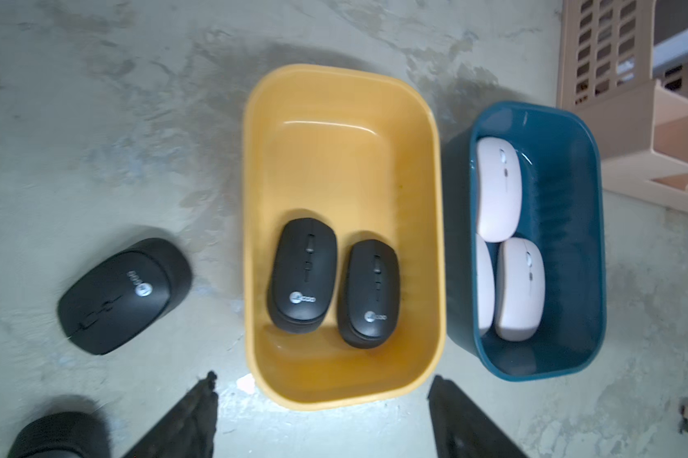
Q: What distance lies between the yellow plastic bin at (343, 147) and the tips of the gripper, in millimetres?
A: about 229 mm
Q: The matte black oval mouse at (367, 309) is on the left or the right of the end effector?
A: right
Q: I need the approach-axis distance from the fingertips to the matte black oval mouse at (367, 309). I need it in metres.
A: about 0.133 m
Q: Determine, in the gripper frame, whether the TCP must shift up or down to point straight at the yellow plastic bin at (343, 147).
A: up
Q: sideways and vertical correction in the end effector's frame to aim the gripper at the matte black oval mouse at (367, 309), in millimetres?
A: right by 34 mm; down by 78 mm
